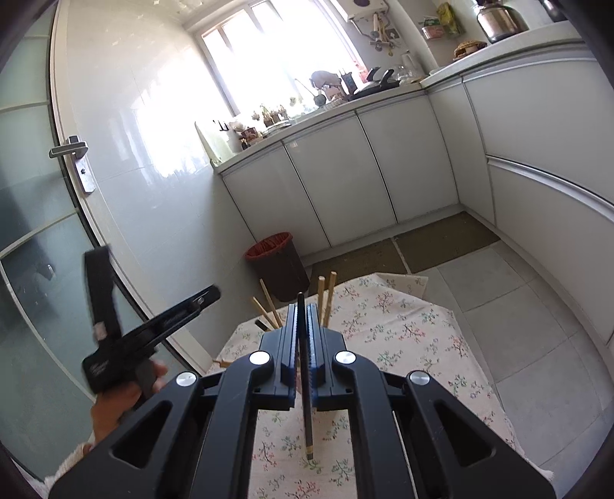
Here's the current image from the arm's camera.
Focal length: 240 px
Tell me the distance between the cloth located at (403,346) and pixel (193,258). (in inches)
Around 31.1 inches, point to point.
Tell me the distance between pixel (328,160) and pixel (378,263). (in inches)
Around 22.6 inches, point to point.
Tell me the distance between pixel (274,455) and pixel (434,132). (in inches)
Around 53.8 inches, point to point.
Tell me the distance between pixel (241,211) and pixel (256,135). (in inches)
Around 27.8 inches, point to point.
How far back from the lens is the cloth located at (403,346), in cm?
About 39.6 centimeters.
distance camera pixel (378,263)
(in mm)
It's about 1137 millimeters away.
